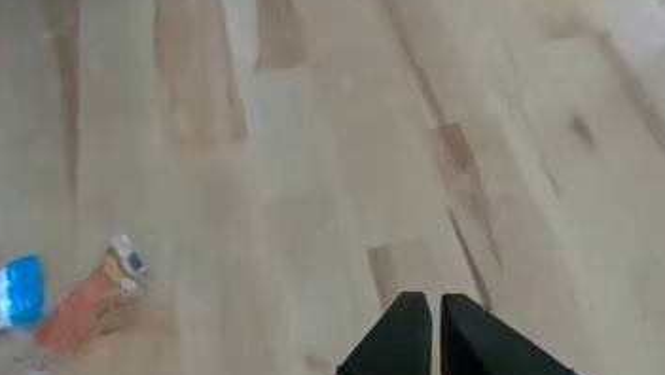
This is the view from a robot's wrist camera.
<question>From the camera, how far is the spot at pixel (398, 317)? Reply in plain English.</question>
<answer>Looks like 92 millimeters.</answer>
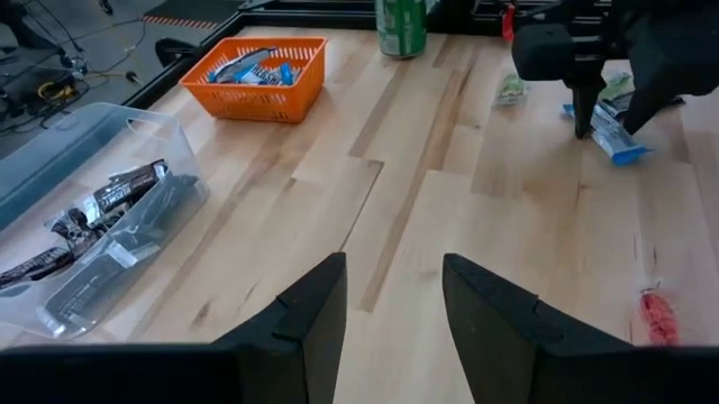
<question>From the camera, how far is the spot at pixel (227, 297)? Reply in plain English.</question>
<answer>Looks like 290 millimeters.</answer>
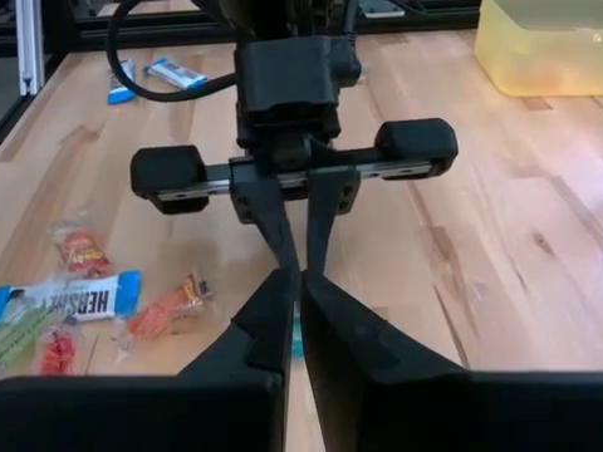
<question>From the camera, how far is the spot at pixel (109, 165)? Reply in plain English.</question>
<answer>Looks like 349 millimeters.</answer>
